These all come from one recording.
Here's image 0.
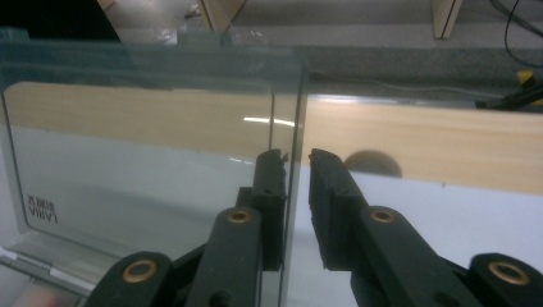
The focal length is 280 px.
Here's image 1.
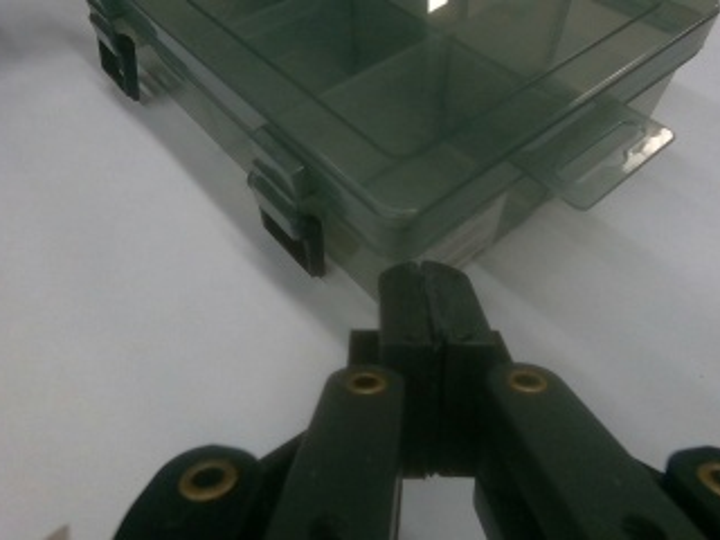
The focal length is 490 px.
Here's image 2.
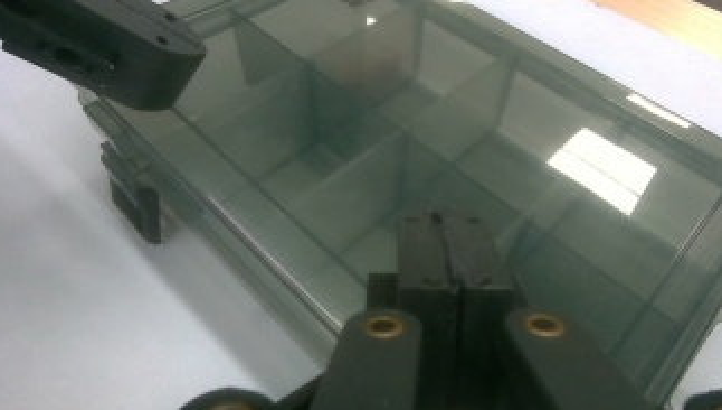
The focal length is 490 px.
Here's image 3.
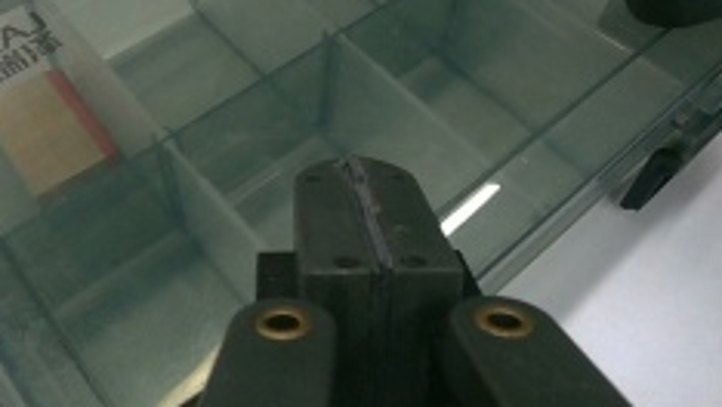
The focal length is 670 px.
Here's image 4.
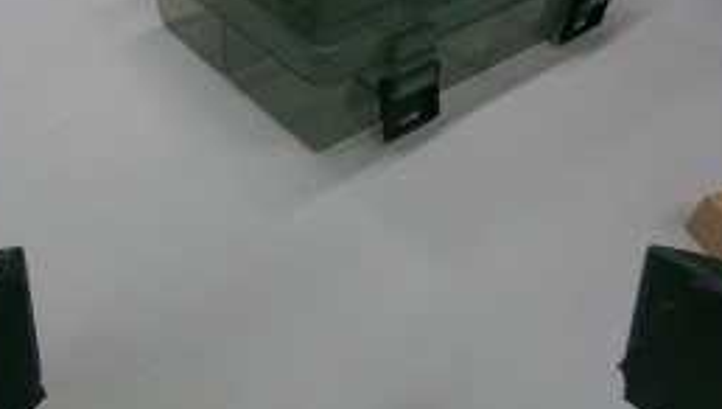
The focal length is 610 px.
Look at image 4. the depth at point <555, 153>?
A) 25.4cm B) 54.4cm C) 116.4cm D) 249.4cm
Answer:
A) 25.4cm
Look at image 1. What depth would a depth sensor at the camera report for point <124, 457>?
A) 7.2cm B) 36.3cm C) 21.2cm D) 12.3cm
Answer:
D) 12.3cm
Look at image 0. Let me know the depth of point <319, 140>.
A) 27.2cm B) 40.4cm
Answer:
A) 27.2cm
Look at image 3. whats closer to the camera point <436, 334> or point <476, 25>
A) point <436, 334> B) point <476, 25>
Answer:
A) point <436, 334>
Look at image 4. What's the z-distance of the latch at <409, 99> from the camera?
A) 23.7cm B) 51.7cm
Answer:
A) 23.7cm
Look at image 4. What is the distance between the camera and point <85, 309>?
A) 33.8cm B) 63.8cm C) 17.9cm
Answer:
C) 17.9cm
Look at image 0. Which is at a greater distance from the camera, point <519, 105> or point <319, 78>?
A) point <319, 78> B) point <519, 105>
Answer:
A) point <319, 78>
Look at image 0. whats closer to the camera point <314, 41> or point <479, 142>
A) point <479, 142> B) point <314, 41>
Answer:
A) point <479, 142>
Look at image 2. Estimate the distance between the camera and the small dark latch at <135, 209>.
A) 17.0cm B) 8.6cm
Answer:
A) 17.0cm
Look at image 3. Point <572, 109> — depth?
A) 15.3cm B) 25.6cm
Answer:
A) 15.3cm
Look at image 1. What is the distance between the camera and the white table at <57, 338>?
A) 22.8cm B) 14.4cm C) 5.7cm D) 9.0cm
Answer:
B) 14.4cm
